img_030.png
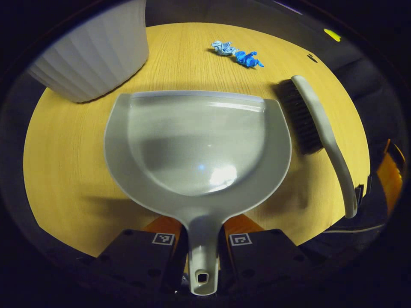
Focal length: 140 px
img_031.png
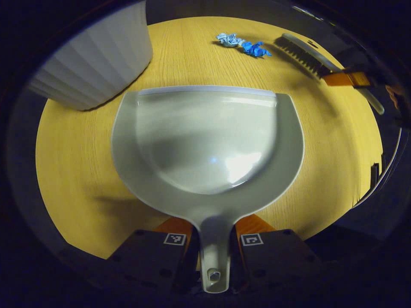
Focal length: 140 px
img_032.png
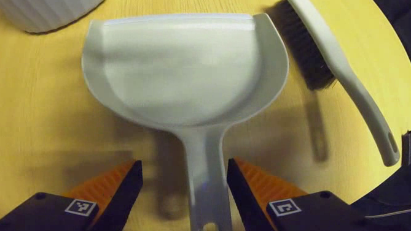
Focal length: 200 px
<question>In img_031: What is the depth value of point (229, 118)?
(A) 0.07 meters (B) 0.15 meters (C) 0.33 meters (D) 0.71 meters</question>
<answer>(B)</answer>
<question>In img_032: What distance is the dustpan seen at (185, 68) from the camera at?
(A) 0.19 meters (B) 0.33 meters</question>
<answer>(A)</answer>
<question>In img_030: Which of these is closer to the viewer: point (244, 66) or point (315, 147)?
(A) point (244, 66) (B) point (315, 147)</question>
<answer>(B)</answer>
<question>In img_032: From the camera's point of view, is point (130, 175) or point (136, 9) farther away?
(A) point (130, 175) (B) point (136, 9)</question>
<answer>(B)</answer>
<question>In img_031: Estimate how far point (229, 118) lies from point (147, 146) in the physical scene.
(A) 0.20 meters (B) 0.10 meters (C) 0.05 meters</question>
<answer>(B)</answer>
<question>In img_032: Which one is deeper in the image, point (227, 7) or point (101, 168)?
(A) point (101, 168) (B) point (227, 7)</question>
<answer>(B)</answer>
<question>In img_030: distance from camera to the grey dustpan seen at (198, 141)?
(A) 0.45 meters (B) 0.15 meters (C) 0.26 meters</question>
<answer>(B)</answer>
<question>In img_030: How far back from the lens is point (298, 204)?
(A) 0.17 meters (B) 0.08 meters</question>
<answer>(A)</answer>
